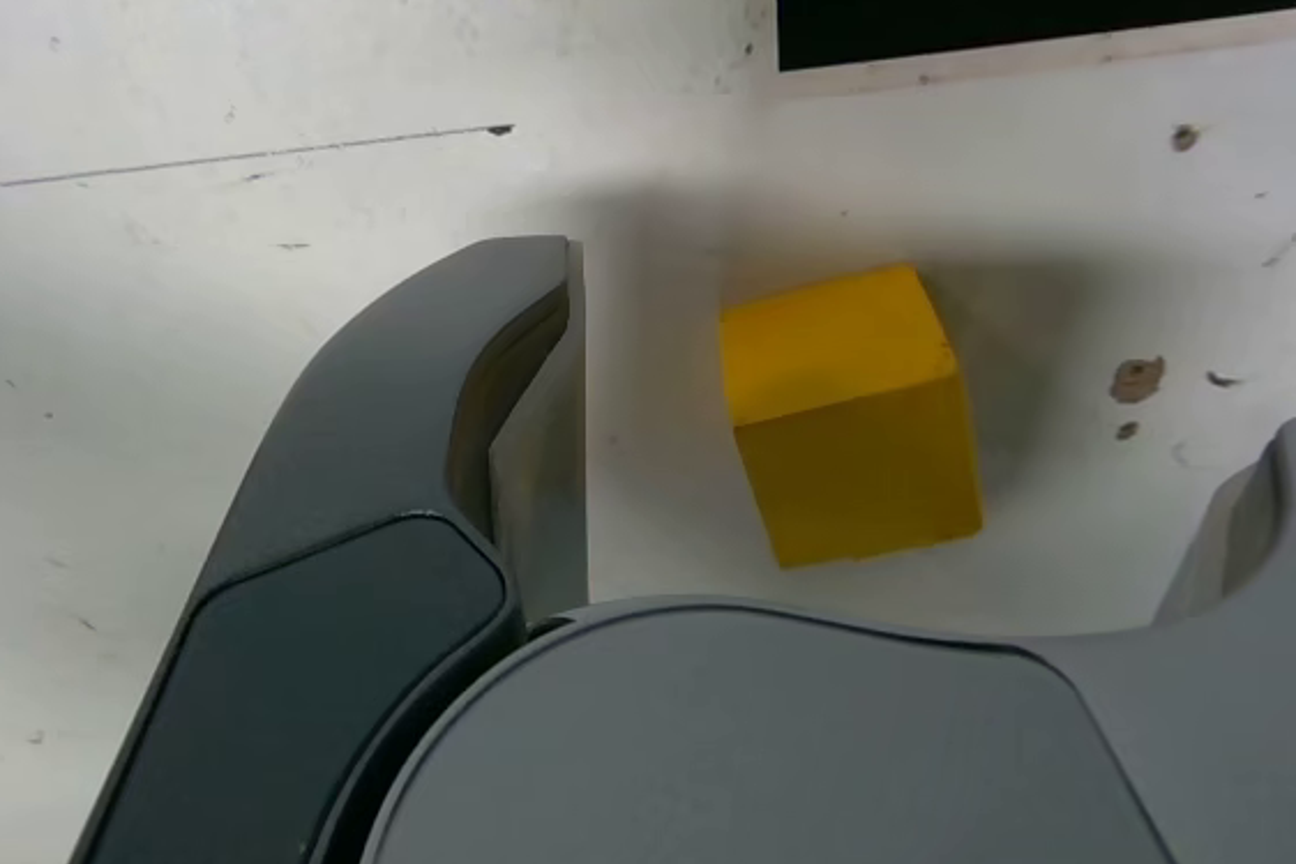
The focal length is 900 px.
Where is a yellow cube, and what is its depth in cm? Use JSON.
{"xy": [847, 399], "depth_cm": 15.2}
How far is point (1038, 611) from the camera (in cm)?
23.5
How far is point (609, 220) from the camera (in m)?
0.183
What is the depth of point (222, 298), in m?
0.201
